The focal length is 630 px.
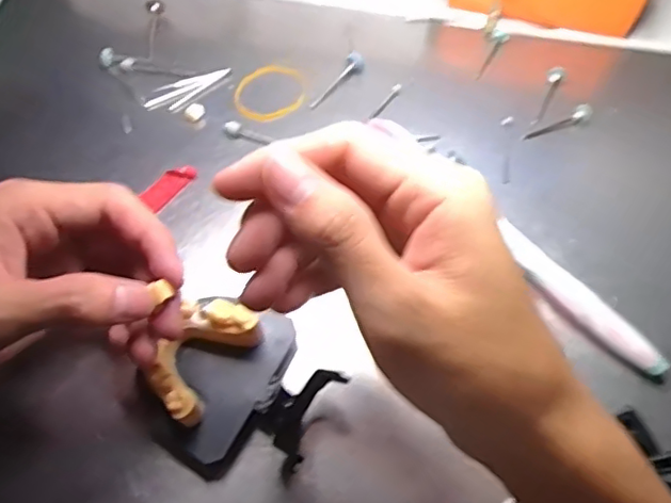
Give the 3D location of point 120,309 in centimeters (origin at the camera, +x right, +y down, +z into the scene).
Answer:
(-7.9, 2.1, 22.9)

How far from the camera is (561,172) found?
35.7 centimetres

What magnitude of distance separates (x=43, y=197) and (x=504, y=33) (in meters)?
0.302

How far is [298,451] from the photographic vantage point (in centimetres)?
27.6

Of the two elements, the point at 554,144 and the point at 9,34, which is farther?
the point at 9,34

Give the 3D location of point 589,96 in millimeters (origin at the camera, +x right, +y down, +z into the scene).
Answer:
(152, -93, 378)

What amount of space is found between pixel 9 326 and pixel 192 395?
76 mm

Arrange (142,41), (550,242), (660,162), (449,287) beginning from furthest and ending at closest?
(142,41) → (660,162) → (550,242) → (449,287)

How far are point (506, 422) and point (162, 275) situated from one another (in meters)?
0.134

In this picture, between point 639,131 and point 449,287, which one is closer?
point 449,287

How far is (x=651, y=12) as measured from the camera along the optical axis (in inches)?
16.77

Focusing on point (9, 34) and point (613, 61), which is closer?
point (613, 61)

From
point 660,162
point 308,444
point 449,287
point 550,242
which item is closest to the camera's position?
point 449,287

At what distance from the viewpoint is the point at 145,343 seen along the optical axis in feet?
0.811

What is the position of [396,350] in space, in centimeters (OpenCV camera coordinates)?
(1.7, 2.7, 17.2)

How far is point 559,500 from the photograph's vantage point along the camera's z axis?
184mm

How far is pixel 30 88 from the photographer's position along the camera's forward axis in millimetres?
402

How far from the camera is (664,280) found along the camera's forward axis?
12.90 inches

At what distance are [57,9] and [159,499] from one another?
35.2 cm

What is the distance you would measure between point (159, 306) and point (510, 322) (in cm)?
13.3

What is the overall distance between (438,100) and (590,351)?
175 millimetres

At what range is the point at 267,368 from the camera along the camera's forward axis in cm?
28.3

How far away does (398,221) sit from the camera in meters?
0.190
